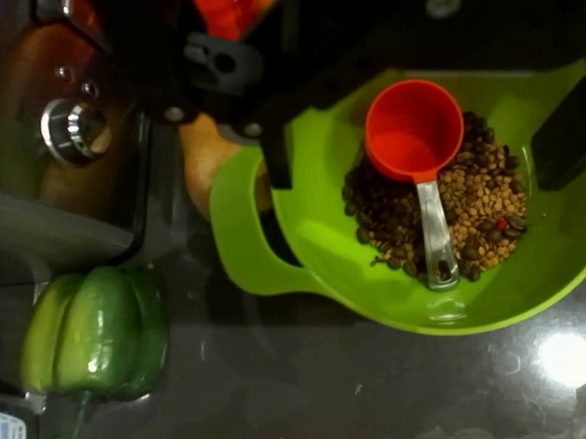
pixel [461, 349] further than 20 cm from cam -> yes
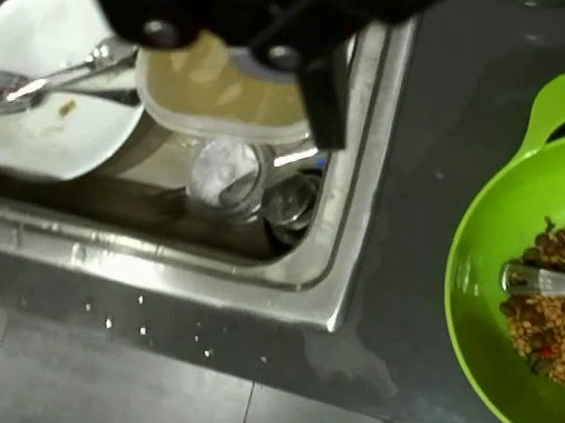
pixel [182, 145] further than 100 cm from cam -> no
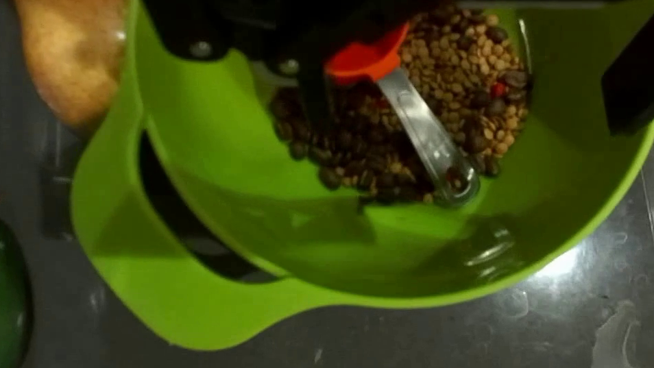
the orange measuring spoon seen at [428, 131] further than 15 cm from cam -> yes
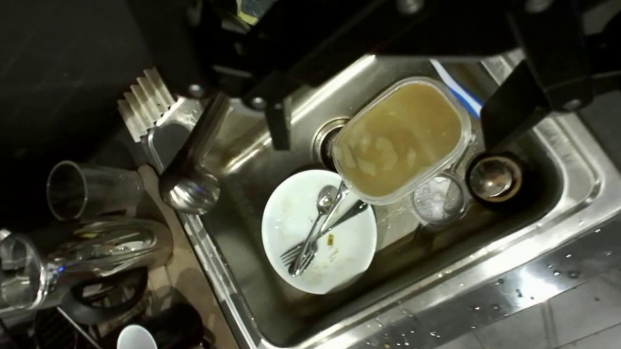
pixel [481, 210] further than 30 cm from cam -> yes
